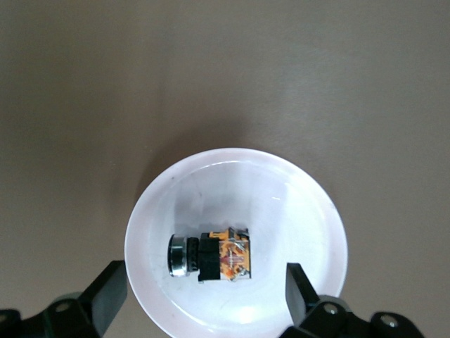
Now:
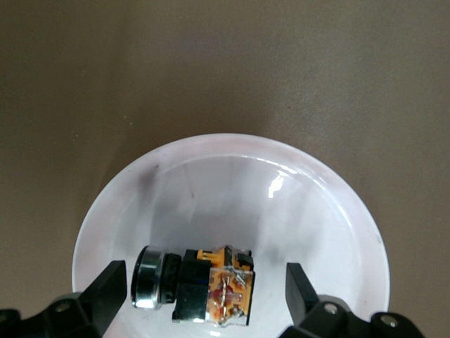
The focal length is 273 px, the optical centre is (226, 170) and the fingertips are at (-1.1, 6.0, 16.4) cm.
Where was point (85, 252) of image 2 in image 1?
[132, 245]
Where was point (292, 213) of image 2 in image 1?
[272, 198]
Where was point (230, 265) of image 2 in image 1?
[233, 238]
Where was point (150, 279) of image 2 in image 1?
[180, 255]
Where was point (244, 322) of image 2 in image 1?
[248, 276]
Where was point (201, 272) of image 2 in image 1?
[213, 245]
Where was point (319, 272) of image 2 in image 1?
[298, 236]
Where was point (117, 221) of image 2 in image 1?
[150, 220]
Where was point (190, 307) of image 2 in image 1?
[209, 270]
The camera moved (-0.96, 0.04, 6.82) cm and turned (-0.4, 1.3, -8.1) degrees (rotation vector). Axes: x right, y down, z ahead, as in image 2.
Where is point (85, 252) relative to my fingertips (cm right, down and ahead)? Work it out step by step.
In image 1: (132, 245)
Lens distortion: small
With the camera's turn undone = (132, 245) rotated by (0.4, -1.3, 8.1) degrees = (116, 229)
Shift in x = 116 - 85 = 31 px
Pixels from centre = 116 - 226 = -110 px
Depth = (focal length · move right - pixels from centre · move ahead) / shift = (273 · (-0.96) - (-110) · 6.82) / 31 = (-262.08 - (-750.2)) / 31 = 488.12 / 31 = 15.7 cm
Right of the camera = (x - centre x) · depth / focal length = (85 - 226) · 15.7 / 273 = -8.1 cm
Down from the camera = (y - centre y) · depth / focal length = (252 - 170) · 15.7 / 273 = 4.7 cm
From the fingertips = (right, down, depth) - fingertips = (-8.1, 4.7, 15.7) - (-1.1, 6.0, 16.4) = (-7.0, -1.3, -0.7) cm
If I closed now, would that point be between the fingertips? no
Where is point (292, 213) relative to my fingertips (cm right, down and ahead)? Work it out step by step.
In image 1: (272, 198)
Lens distortion: small
With the camera's turn undone = (272, 198) rotated by (0.4, -1.3, 8.1) degrees = (261, 202)
Shift in x = 261 - 292 = -31 px
Pixels from centre = 261 - 226 = 35 px
Depth = (focal length · move right - pixels from centre · move ahead) / shift = (273 · (-0.96) - 35 · 6.82) / (-31) = (-262.08 - 238.7) / (-31) = -500.78 / (-31) = 16.2 cm
Right of the camera = (x - centre x) · depth / focal length = (292 - 226) · 16.2 / 273 = 3.9 cm
Down from the camera = (y - centre y) · depth / focal length = (213 - 170) · 16.2 / 273 = 2.6 cm
From the fingertips = (right, down, depth) - fingertips = (3.9, 2.6, 16.2) - (-1.1, 6.0, 16.4) = (5.0, -3.4, -0.2) cm
If I closed now, would that point be between the fingertips? no
